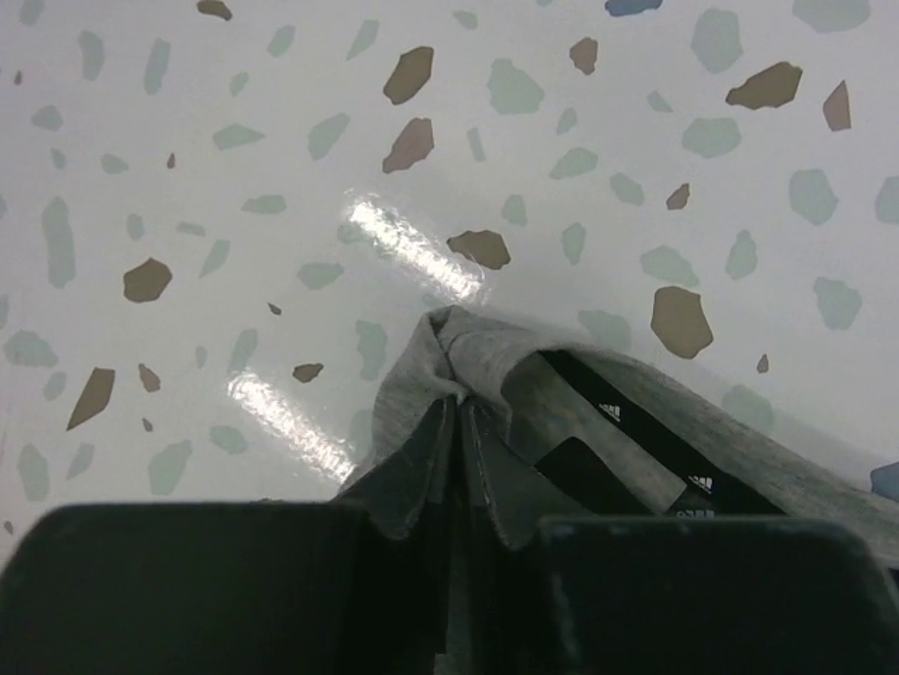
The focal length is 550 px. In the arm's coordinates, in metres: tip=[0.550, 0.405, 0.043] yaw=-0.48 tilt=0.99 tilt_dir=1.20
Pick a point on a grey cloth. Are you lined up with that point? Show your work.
Grey cloth: pixel (460, 355)
Going straight down, the gripper lands at: (465, 411)
Gap right in the picture ≈ -0.001 m
Gap up in the picture ≈ 0.017 m
Picture right, in the arm's axes = (cos(yaw), sin(yaw)) = (cos(-0.48), sin(-0.48)) = (0.887, -0.462)
Picture up, in the arm's axes = (-sin(yaw), cos(yaw)) = (0.462, 0.887)
Move = gap right * picture right + gap up * picture up = -0.001 * (0.887, -0.462) + 0.017 * (0.462, 0.887) = (0.007, 0.016) m
Target = tip + move = (0.550, 0.405) + (0.007, 0.016) = (0.557, 0.421) m
Length of the move = sqrt(0.007^2 + 0.016^2) = 0.017 m
Lined up (within 0.02 m)? 0.017 < 0.02, so yes
